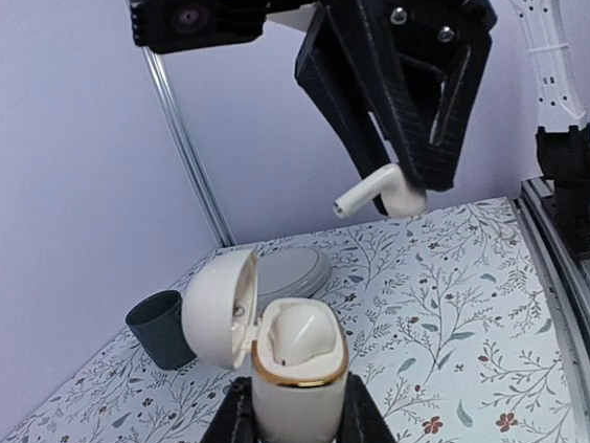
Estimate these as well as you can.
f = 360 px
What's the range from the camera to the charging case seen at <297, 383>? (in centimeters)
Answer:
6.7 centimeters
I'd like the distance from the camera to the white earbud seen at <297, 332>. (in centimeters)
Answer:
7.4 centimeters
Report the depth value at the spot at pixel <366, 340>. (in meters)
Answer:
0.393 meters
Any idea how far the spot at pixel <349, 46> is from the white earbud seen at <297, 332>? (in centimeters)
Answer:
9.6 centimeters
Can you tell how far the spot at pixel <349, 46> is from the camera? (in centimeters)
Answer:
11.4 centimeters
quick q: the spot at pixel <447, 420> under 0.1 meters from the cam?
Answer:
No
